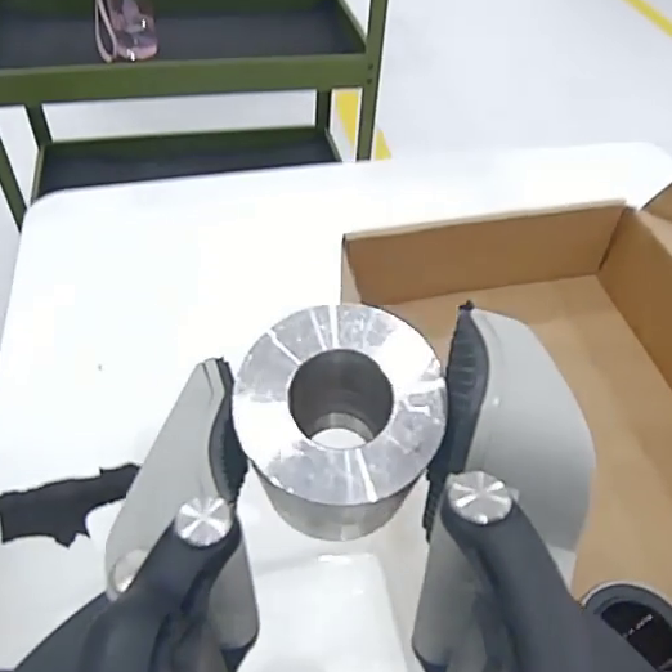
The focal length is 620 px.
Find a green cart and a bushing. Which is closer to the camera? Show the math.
Green cart: pixel (247, 74), depth ≈ 97.9 cm
Bushing: pixel (339, 466), depth ≈ 10.5 cm
Depths: 10.5 < 97.9
Closer: bushing
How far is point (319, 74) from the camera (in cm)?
100.7
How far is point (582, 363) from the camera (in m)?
0.42
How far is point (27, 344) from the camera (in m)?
0.42
